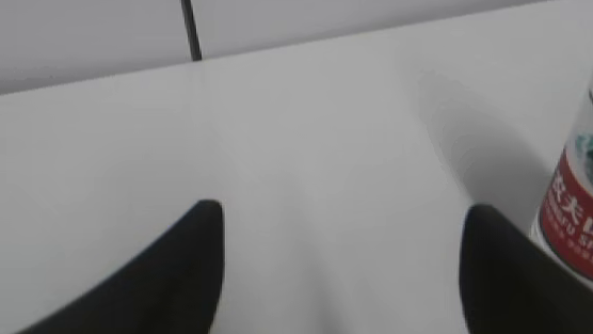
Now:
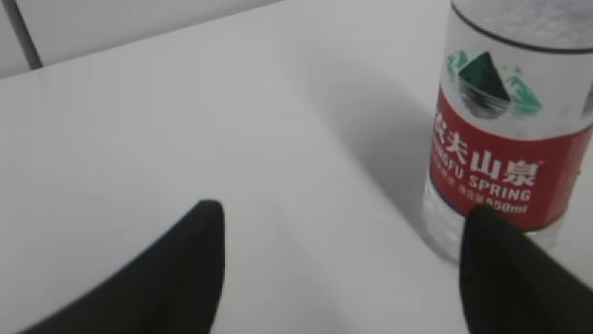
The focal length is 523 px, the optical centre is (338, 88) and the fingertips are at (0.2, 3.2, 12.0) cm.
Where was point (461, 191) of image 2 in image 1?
[569, 244]
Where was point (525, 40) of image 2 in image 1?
out of view
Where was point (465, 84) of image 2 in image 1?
[592, 163]
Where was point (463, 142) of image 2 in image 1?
[580, 207]
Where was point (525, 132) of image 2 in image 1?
out of view
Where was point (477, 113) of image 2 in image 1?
out of view
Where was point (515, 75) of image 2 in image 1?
out of view
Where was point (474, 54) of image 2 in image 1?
out of view
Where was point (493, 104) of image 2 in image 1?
out of view
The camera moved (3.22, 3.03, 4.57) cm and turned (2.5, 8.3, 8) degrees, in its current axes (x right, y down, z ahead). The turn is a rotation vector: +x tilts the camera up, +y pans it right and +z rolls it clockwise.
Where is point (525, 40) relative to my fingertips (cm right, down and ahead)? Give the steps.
Same point in image 1: out of view, so can't triangulate
Depth by eye ≈ 17.1 cm
Right of the camera = (x - centre x) · depth / focal length = (525 - 338) · 17.1 / 523 = 6.1 cm
Down from the camera = (y - centre y) · depth / focal length = (40 - 88) · 17.1 / 523 = -1.6 cm
From the fingertips = (right, down, depth) - fingertips = (6.1, -1.6, 17.1) - (0.2, 3.2, 12.0) = (5.9, -4.8, 5.1) cm
Between the fingers? no
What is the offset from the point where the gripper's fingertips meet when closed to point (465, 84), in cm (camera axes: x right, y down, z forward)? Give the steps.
Same point in image 1: (592, 163)
Lens distortion: small
With the camera's turn undone = (592, 163) rotated by (-2.5, -8.3, -8) degrees = (514, 152)
Shift in y = 152 - 84 = 68 px
Pixels from centre = 152 - 88 = 64 px
Depth = (focal length · move down - pixels from centre · move ahead) / shift = (523 · 3.03 - 64 · 4.57) / 68 = (1584.69 - 292.48) / 68 = 1292.21 / 68 = 19.0 cm
Right of the camera = (x - centre x) · depth / focal length = (465 - 338) · 19.0 / 523 = 4.6 cm
Down from the camera = (y - centre y) · depth / focal length = (84 - 88) · 19.0 / 523 = -0.1 cm
From the fingertips = (right, down, depth) - fingertips = (4.6, -0.1, 19.0) - (0.2, 3.2, 12.0) = (4.4, -3.3, 7.0) cm
Between the fingers? no
